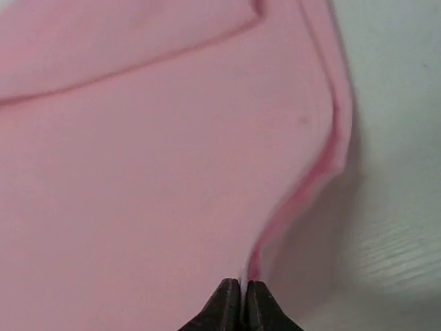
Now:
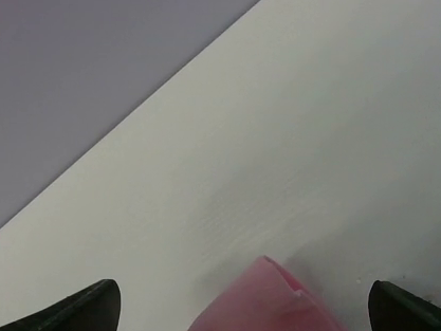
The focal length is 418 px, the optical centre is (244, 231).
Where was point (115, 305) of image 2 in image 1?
on the gripper
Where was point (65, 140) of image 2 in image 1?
out of view
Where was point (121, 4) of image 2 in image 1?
out of view
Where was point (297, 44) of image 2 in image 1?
out of view
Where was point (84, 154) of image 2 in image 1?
out of view
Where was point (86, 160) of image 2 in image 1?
out of view
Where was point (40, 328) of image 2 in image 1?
on the gripper
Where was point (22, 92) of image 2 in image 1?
out of view
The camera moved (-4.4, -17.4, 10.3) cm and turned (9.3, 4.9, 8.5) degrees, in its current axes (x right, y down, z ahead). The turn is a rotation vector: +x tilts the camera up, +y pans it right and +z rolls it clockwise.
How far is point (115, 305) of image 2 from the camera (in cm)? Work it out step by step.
Match in image 1: it moves with the camera, so can't triangulate
Depth ≈ 14.8 cm
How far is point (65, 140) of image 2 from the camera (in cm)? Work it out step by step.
Match in image 1: out of view, so can't triangulate
Depth ≈ 23.1 cm
